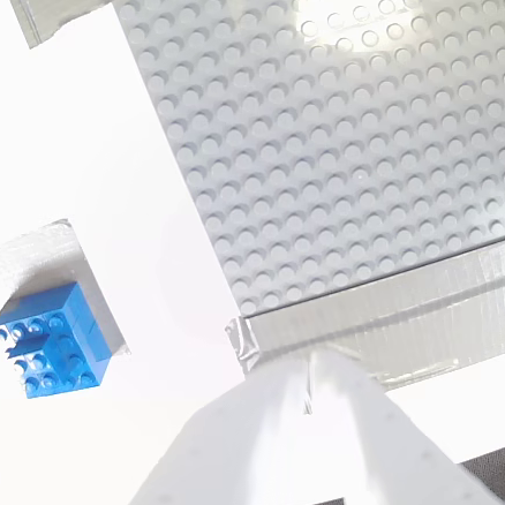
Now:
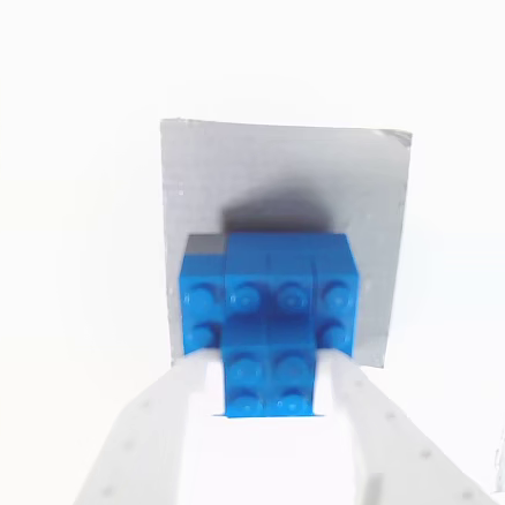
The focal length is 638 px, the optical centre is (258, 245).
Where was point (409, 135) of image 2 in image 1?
[66, 220]
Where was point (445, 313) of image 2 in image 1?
[144, 310]
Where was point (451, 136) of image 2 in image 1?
[87, 211]
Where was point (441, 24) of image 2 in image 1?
[52, 152]
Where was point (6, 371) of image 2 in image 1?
out of view
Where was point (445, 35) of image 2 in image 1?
[57, 156]
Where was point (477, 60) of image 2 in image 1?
[81, 161]
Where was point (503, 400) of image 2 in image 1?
[225, 355]
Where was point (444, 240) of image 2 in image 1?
[116, 269]
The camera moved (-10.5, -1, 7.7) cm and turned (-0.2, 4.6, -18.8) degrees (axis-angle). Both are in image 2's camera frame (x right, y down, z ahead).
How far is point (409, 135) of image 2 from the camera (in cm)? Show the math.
Match in image 1: (66, 220)
Lens distortion: too large to triangulate
Depth by eye ≈ 12.3 cm
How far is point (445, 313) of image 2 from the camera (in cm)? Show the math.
Match in image 1: (144, 310)
Lens distortion: too large to triangulate
Depth by eye ≈ 13.9 cm
